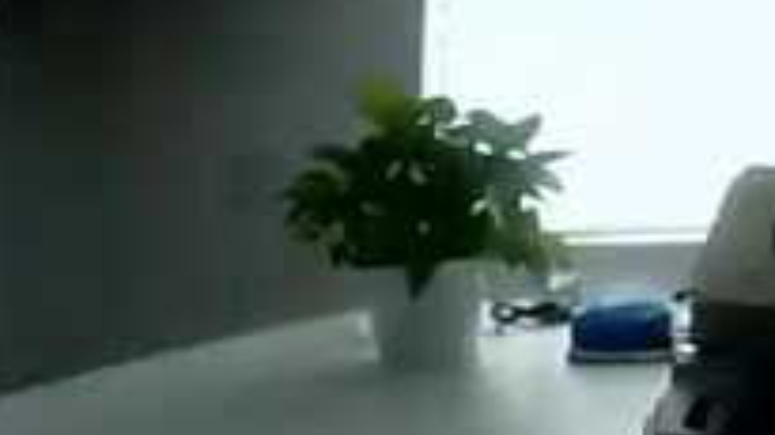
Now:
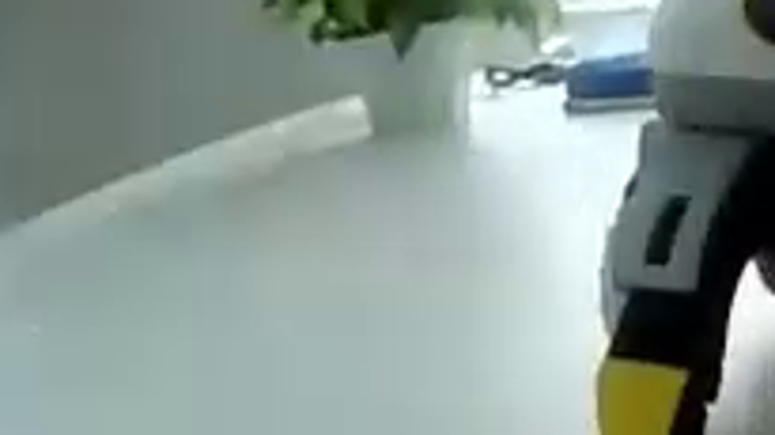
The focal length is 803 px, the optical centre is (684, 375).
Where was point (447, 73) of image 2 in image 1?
[458, 311]
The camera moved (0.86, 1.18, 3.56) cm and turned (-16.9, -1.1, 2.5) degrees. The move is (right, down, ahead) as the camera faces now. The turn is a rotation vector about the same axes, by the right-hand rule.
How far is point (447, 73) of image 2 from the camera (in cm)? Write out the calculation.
In image 1: (458, 311)
Lens distortion: too large to triangulate
Depth ≈ 90.2 cm
